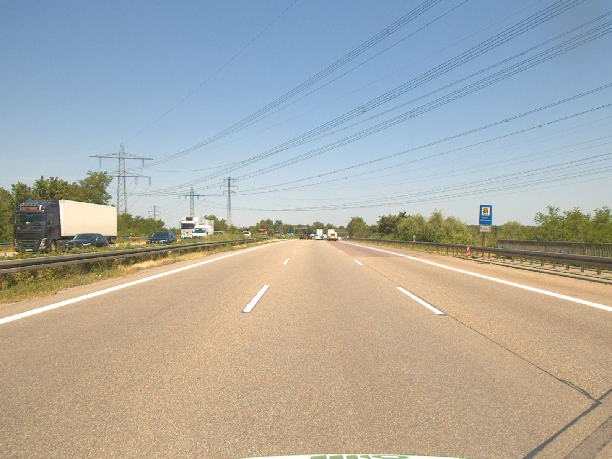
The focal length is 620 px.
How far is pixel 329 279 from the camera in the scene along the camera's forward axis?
773 inches

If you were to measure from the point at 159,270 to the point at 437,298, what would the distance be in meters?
12.7

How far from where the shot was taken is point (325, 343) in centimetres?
850

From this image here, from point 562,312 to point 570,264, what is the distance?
1536 cm

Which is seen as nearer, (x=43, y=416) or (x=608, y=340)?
(x=43, y=416)

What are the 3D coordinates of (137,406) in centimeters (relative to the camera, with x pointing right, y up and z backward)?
(-146, -146, -540)

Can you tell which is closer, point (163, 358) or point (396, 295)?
point (163, 358)

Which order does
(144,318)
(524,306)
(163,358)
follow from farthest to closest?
(524,306) → (144,318) → (163,358)

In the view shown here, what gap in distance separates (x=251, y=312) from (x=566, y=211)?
31315 mm

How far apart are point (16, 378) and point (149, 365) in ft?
4.36

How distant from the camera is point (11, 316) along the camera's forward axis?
10967 mm

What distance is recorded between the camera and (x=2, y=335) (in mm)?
9187

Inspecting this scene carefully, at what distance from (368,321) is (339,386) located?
463 cm

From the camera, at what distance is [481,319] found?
1089 cm

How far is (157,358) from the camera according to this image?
24.2 ft

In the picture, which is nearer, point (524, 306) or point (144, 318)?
point (144, 318)

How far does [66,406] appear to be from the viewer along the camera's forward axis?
5358 millimetres

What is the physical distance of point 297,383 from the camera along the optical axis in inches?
240

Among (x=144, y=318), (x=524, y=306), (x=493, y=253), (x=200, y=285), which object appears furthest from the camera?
(x=493, y=253)

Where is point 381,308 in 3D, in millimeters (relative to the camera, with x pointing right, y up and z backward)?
(1527, -1523, -12456)

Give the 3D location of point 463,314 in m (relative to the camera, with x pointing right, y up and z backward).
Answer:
(2.99, -1.54, -11.68)

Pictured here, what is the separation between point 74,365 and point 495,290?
1200cm

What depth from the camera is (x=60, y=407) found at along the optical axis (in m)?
5.36
